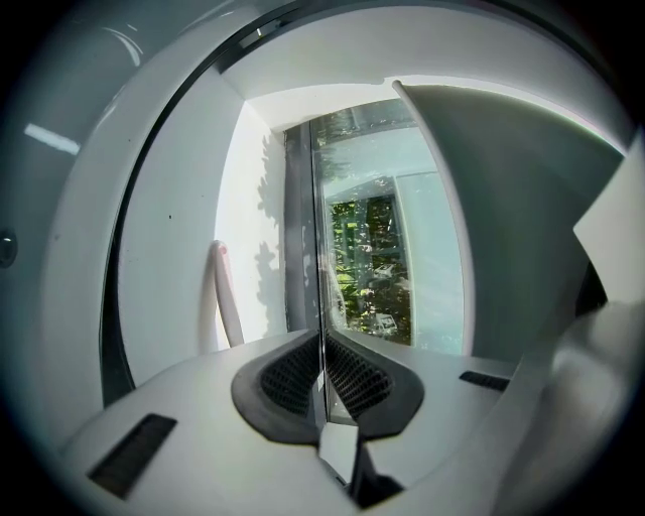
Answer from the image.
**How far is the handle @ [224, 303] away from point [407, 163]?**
61.5 cm.

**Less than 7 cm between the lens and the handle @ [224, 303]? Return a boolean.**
False

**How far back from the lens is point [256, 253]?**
26.0 cm.

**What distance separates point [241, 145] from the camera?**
22.5 cm.

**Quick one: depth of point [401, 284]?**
37.2 cm.

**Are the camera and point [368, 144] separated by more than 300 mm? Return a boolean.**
True

